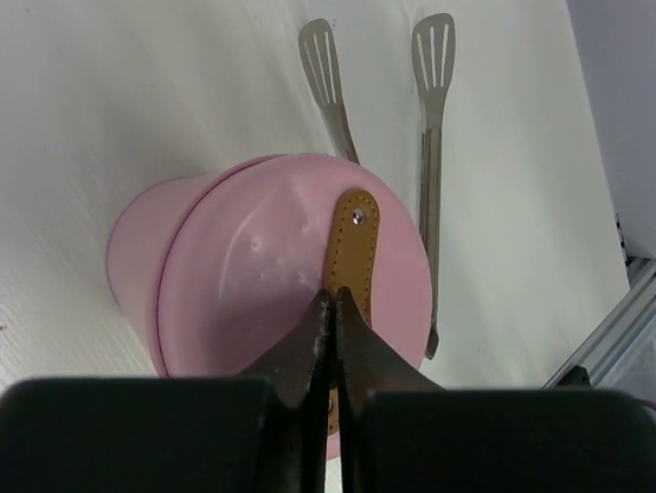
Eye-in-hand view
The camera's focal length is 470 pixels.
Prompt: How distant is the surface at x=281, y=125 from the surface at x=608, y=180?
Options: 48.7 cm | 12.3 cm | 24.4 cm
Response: 48.7 cm

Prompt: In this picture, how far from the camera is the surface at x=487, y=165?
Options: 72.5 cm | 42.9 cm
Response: 42.9 cm

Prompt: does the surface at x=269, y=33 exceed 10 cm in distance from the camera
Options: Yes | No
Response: Yes

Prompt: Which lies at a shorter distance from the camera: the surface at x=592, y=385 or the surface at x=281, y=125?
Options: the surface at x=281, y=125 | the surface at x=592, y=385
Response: the surface at x=281, y=125

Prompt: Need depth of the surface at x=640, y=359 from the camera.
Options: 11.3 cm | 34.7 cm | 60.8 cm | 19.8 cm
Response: 60.8 cm

